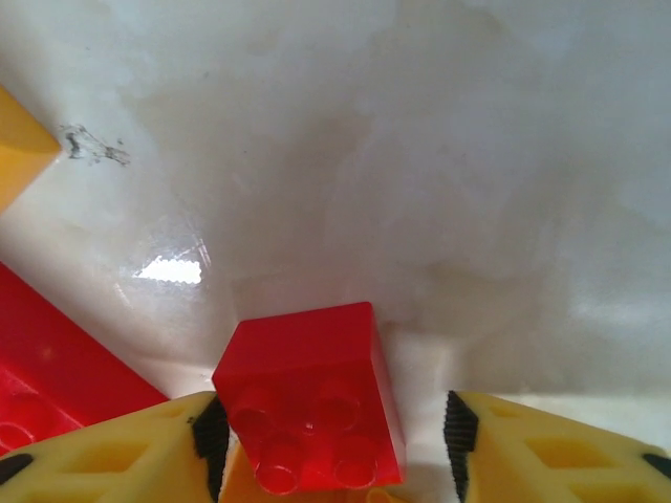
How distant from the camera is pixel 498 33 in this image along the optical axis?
67 mm

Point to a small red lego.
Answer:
(309, 388)

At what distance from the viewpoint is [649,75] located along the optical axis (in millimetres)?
67

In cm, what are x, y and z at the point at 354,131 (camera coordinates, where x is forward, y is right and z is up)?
(7.5, 0.3, 2.3)

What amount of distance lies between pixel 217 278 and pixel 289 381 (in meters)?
0.029

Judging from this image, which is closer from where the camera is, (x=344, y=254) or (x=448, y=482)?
(x=344, y=254)

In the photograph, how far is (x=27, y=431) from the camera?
0.085m

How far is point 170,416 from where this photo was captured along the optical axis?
77 millimetres

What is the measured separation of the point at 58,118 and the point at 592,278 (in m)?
0.111

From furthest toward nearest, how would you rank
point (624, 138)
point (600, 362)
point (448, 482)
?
1. point (448, 482)
2. point (600, 362)
3. point (624, 138)

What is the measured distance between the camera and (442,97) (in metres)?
0.071

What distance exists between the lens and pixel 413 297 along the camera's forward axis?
8.9 cm

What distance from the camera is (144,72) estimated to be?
74 millimetres

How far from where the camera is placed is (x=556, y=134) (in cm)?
7.2

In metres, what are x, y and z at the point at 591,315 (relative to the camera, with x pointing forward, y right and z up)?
(0.087, 0.055, -0.013)

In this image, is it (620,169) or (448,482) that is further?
(448,482)

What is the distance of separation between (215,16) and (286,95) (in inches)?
0.67

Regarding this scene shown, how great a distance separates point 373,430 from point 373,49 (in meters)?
0.071
